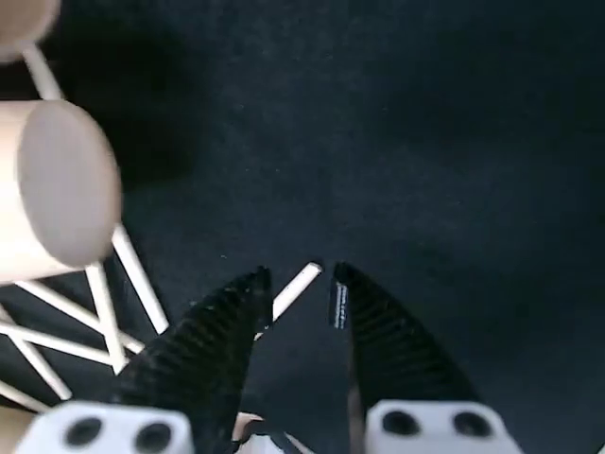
Pixel x=368, y=230 sits 7 inches from the camera.
The z-distance from the camera to pixel x=501, y=45 is 5 inches.
The camera is separated from pixel x=255, y=398 by 10 inches.
From where the picture was taken, pixel x=135, y=149 is about 7 inches away.
